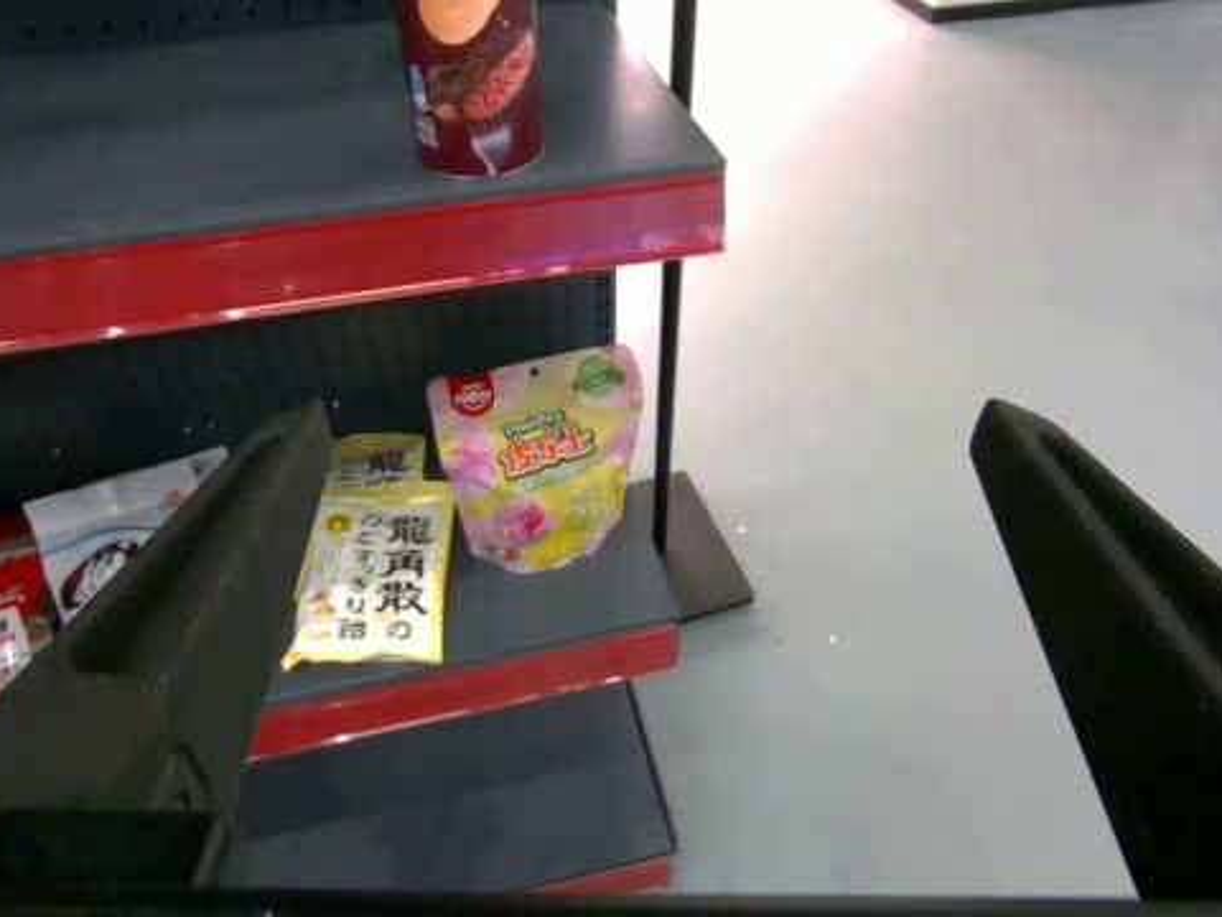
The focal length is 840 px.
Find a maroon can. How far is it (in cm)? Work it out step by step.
Pixel: (469, 39)
Edge pixels: (411, 89), (536, 84)
Apparent span = sqrt((536 - 411)^2 + (89 - 84)^2) = 125 px
Real span ≈ 6.0 cm
Distance = focal length * real span / apparent span = 840 * 6.0 / 125 = 40.3 cm
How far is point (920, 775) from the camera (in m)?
1.246
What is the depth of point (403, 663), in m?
0.714
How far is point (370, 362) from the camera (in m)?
0.851
